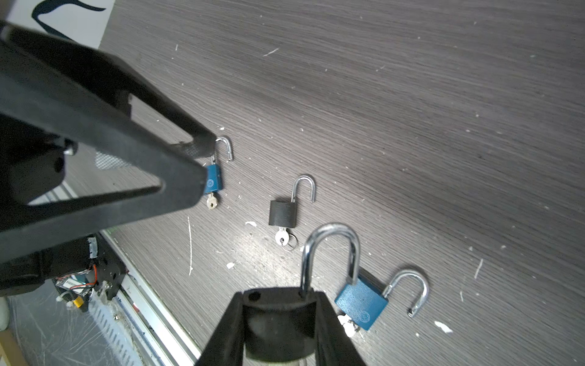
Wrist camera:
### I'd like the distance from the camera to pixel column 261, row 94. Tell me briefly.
About 27.5 cm.

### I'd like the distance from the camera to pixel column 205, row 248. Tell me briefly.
About 28.2 cm.

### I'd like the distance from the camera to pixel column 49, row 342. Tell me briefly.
About 38.0 cm.

